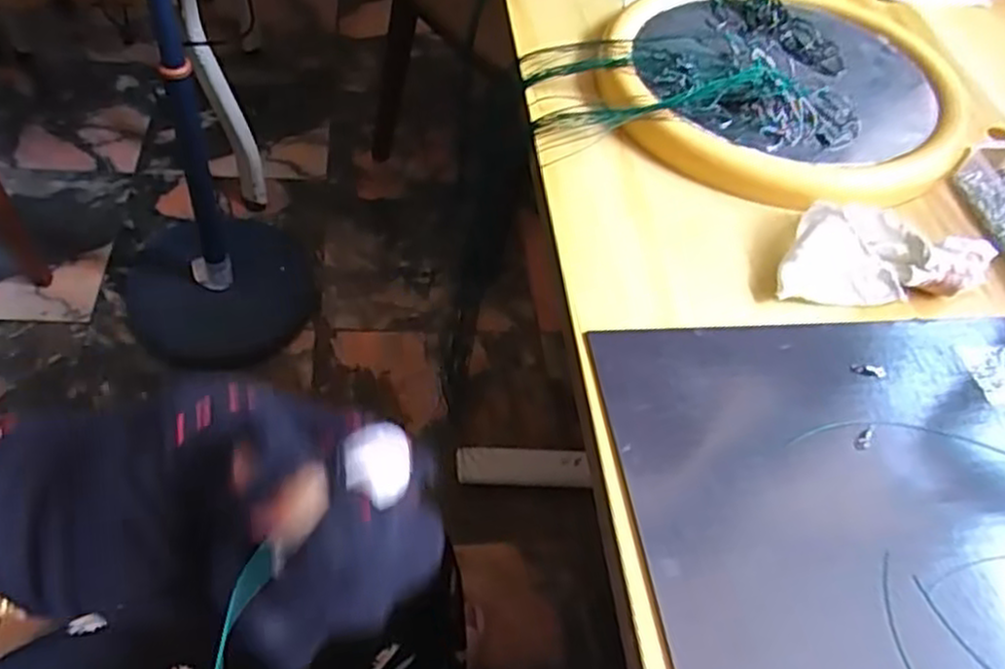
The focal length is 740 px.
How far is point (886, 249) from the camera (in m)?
0.301
